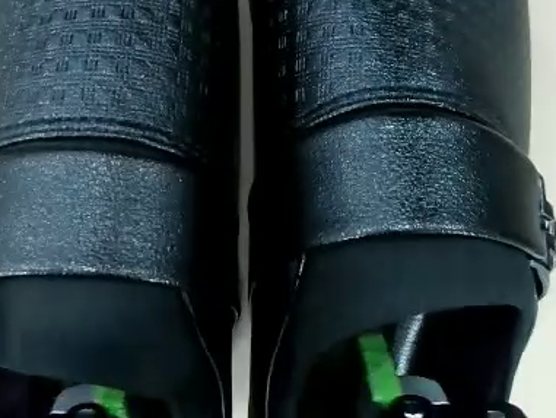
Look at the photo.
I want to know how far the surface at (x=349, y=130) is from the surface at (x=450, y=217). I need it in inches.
~1.0 in
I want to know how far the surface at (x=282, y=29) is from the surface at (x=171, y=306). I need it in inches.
~2.5 in
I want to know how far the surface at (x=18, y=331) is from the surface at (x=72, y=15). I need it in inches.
~2.4 in
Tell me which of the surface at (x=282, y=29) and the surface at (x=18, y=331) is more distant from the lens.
The surface at (x=282, y=29)
